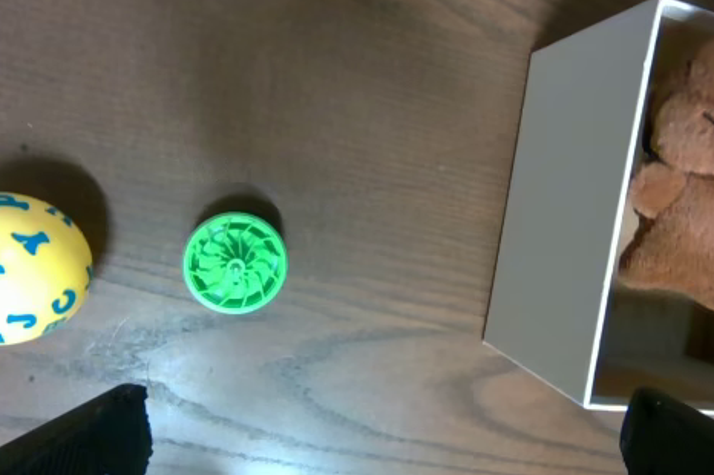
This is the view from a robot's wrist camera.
Using a camera-centered coordinate system with x forward, y left, z up, where is the green disc, in cm? -> [24.9, 7.3, -1.2]
